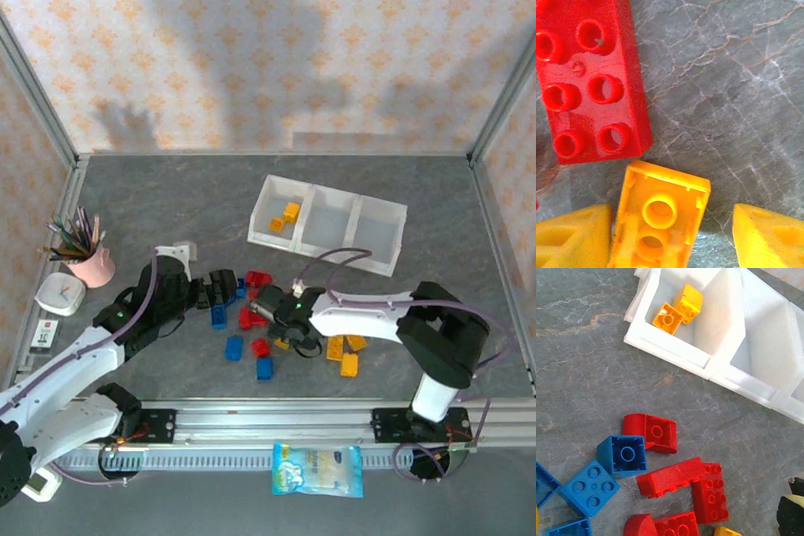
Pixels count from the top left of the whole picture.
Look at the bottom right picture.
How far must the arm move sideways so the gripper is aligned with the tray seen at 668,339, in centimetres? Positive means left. -1.3
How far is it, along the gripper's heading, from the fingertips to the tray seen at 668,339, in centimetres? 22.1
